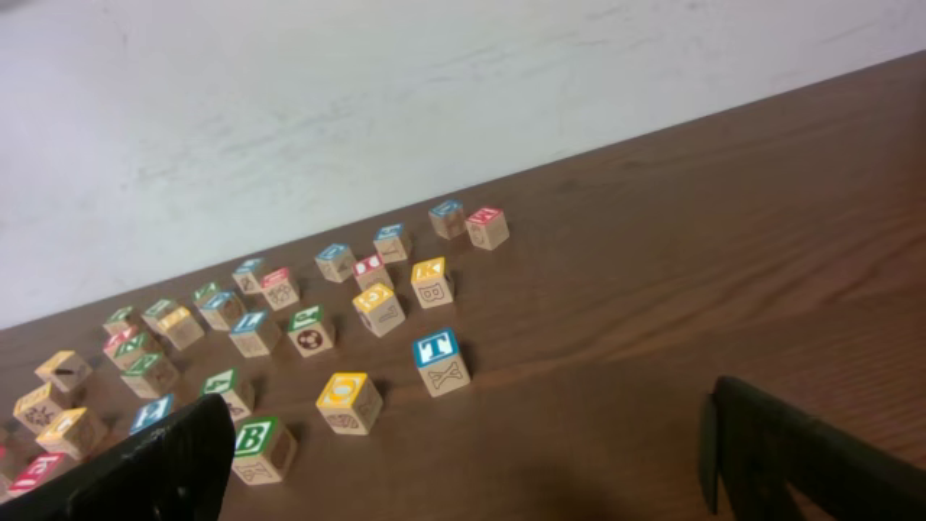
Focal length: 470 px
The lateral and vertical move bringing the gripper in line with the pale block at (265, 442) is 0.126 metres to the left and 0.163 metres down.
The sideways correction needed to align the end effector with the yellow-faced cube at (349, 404) is 0.073 metres to the left.
The yellow-faced cube at (349, 404) lies ahead of the gripper tips, along the gripper axis, by 0.168 metres.
The z-distance from the camera to the pale block at (265, 442) is 0.302 metres.
